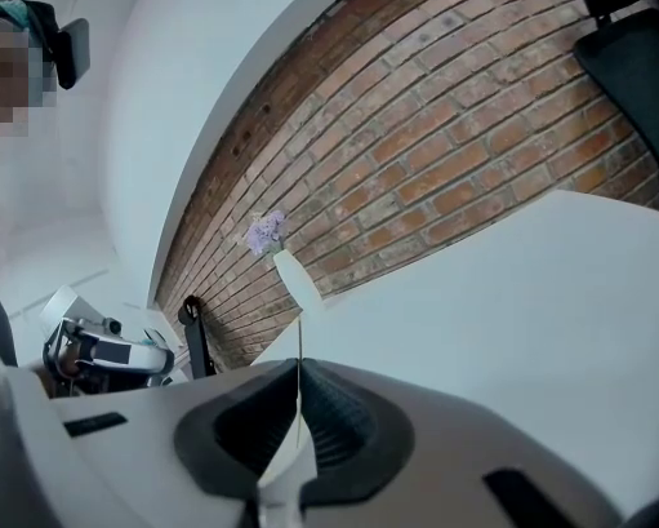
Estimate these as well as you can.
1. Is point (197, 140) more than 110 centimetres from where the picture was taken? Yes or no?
No.
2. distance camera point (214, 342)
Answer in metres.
1.331 metres.
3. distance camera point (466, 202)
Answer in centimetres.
41.2 centimetres.
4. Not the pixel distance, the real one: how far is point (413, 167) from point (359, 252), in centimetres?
26.7 centimetres.
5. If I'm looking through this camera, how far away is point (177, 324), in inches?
66.7 inches.
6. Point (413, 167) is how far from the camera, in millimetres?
433 millimetres.
